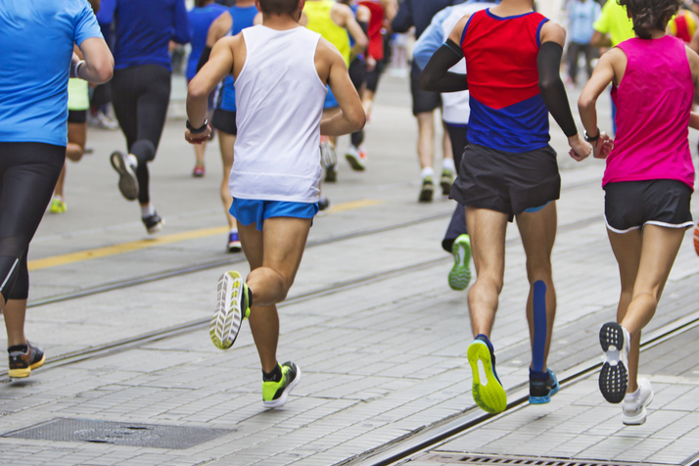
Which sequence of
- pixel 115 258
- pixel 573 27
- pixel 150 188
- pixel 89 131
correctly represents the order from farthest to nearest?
pixel 573 27 > pixel 89 131 > pixel 150 188 > pixel 115 258

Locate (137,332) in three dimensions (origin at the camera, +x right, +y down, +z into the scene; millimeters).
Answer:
(-1109, 520, 15040)

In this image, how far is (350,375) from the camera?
518 inches

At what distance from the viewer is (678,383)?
42.0 ft

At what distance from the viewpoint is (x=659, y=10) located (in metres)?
11.1

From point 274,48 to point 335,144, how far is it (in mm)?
18916

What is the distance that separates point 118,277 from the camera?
18.1 meters

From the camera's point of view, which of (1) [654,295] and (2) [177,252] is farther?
(2) [177,252]

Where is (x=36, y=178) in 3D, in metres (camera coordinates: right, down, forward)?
(-1.32, -0.23, 12.12)

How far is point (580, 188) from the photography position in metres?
27.9

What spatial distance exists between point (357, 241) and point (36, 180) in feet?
30.0

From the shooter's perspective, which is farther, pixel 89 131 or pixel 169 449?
pixel 89 131

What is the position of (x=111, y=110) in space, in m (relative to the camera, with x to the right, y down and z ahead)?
(-3.16, -1.63, 38.12)

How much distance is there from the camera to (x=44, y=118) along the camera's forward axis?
12.2 meters

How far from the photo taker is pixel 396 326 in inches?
606

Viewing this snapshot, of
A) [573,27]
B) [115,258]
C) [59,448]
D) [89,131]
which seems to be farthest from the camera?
[573,27]

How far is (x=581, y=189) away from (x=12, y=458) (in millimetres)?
17645

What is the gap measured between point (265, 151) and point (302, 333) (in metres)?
3.64

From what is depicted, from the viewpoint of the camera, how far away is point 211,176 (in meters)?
28.6

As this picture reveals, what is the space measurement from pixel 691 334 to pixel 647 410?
3.12 metres

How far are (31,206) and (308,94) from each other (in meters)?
1.39

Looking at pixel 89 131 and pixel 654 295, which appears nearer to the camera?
pixel 654 295

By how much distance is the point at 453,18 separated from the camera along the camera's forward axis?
1825cm
